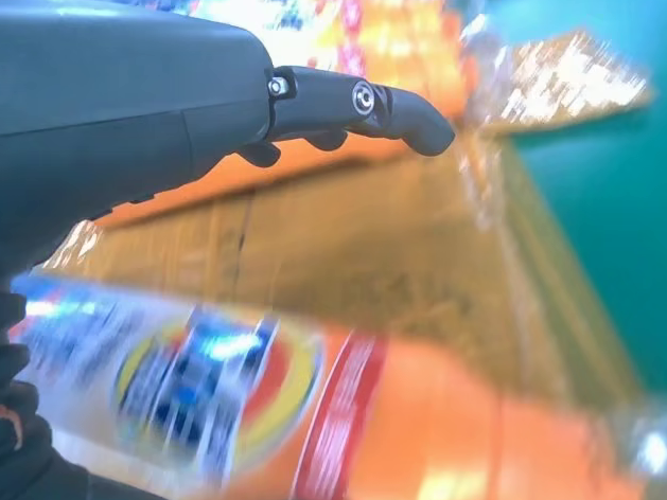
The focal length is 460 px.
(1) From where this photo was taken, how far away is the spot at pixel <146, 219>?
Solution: 32.3 cm.
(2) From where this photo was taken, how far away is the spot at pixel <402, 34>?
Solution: 32.3 cm.
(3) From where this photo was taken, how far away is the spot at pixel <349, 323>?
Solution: 23.0 cm.
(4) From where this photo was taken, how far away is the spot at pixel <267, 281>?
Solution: 26.1 cm.
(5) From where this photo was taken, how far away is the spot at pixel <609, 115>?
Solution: 31.1 cm.
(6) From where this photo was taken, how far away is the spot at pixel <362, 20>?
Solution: 33.3 cm.
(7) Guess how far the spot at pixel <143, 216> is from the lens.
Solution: 32.7 cm.
